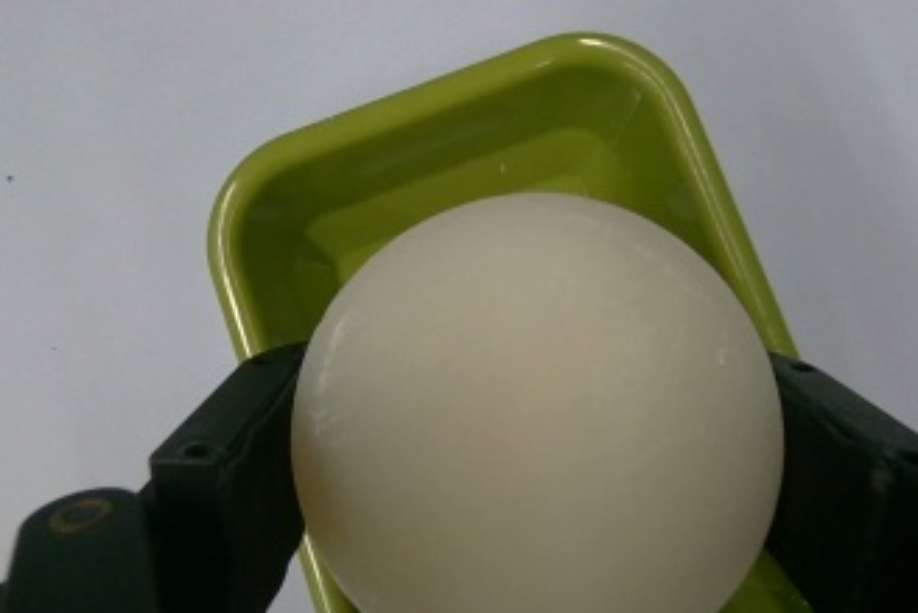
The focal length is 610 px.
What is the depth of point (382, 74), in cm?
15.2
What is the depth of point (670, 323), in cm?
7.3
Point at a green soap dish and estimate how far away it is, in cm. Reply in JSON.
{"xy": [563, 118], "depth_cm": 12.5}
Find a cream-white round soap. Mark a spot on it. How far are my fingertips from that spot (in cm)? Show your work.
Where the fingertips would meet: at (508, 371), depth ≈ 11.2 cm
Cream-white round soap: at (538, 426), depth ≈ 7.2 cm
Forward = object depth − fingertip depth = 7.2 − 11.2 = -4.0 cm
Right of the fingertips ≈ 0.0 cm
Down from the fingertips ≈ 0.4 cm
Distance = √(forward² + right² + down²) = √((-4.0)² + 0.0² + 0.4²) = 4.0 cm
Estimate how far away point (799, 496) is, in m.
0.076
